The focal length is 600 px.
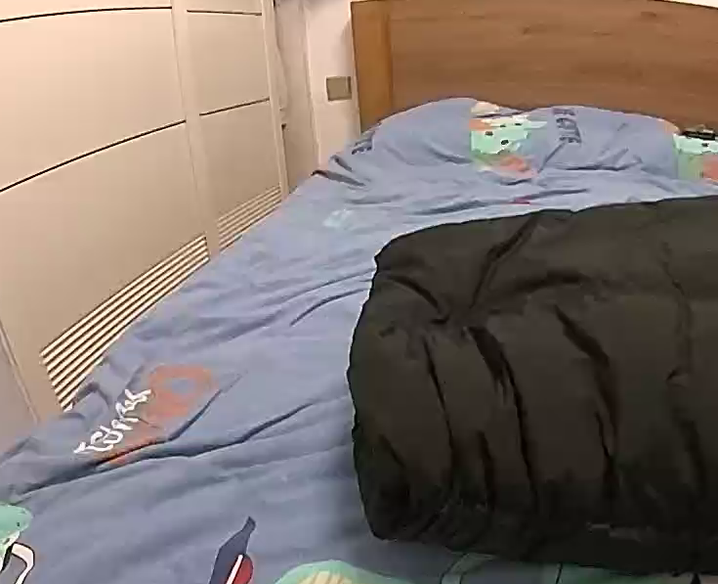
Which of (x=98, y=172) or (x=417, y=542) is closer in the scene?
(x=417, y=542)

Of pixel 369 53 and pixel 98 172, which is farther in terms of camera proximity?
pixel 369 53

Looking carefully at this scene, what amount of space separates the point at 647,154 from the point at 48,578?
154.9 cm

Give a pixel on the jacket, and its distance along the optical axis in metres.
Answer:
(673,406), 0.296 metres

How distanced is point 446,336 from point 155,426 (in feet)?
1.112

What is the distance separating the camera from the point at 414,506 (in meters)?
0.336

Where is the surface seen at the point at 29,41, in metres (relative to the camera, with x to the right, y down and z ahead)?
(-0.595, -0.487, 0.911)

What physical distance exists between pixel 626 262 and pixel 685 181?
3.762ft

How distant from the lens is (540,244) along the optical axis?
468 millimetres

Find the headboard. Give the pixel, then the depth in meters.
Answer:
(595, 54), 1.713 meters

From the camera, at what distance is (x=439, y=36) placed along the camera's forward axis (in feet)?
6.091

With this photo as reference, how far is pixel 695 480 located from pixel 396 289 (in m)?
0.280

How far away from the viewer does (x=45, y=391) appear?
0.988 metres

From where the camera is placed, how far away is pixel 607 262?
0.404 meters

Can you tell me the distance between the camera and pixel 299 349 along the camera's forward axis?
2.275 feet

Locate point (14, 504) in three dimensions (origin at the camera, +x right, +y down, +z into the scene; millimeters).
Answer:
(-344, 182, 492)

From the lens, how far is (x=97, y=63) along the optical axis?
110.8 centimetres

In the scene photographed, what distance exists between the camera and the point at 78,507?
47.4 centimetres

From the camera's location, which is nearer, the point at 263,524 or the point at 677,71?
the point at 263,524
